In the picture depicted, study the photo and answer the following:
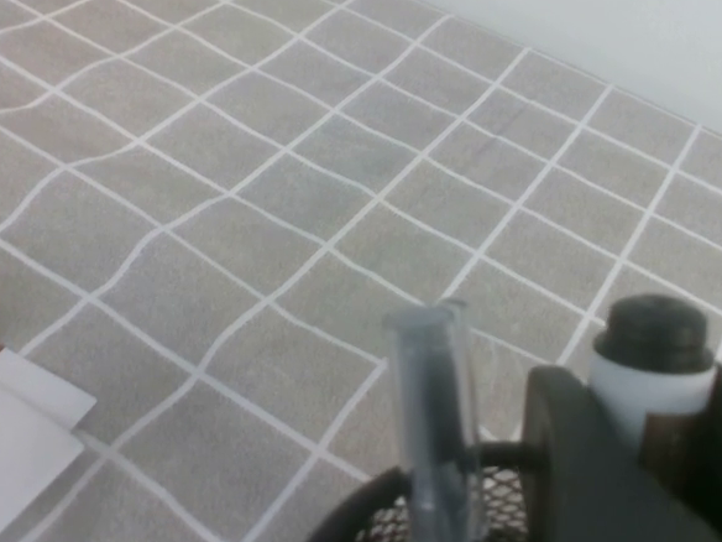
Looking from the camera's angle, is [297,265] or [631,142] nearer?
[297,265]

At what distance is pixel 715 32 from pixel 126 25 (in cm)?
28.3

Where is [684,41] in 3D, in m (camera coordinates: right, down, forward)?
(0.160, -0.114, 0.380)

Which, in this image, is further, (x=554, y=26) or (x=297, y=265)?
(x=554, y=26)

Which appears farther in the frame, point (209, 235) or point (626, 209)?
point (626, 209)

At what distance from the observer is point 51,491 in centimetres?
19.7

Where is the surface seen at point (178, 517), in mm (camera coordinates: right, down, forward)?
(-49, 67, 200)

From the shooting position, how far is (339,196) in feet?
0.99

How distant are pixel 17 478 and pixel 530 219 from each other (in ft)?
0.69

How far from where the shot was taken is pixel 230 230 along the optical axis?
27.6 cm

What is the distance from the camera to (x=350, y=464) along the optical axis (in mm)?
218

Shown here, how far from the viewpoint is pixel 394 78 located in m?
0.37

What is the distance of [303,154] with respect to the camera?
1.033 feet

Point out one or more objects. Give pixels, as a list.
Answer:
- clear pen (430, 415)
- black cap (655, 354)

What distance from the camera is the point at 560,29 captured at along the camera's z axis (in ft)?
1.34

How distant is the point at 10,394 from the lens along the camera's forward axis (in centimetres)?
21.2

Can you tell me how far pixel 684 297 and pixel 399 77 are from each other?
166 mm

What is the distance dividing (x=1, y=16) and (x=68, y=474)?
0.796 ft
